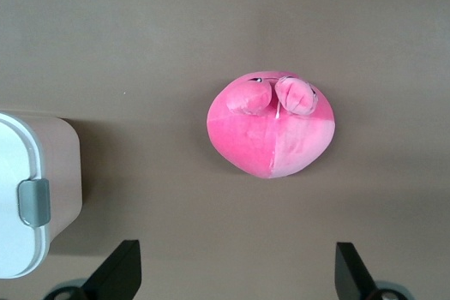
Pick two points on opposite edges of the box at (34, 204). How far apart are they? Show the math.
True size ≈ 21.5 cm
Opposite edges: (34, 116), (34, 268)
Size in pixels = 268 − 116 = 152 px
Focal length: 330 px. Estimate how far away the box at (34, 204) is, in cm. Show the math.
Distance from the camera = focal length × true size / size in pixels = 330 × 21.5 / 152 = 46.7 cm
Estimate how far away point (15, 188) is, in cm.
42.7
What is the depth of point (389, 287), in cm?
59.2
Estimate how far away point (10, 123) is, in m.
0.432
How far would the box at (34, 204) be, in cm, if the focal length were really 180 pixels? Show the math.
Distance from the camera = focal length × true size / size in pixels = 180 × 21.5 / 152 = 25.5 cm
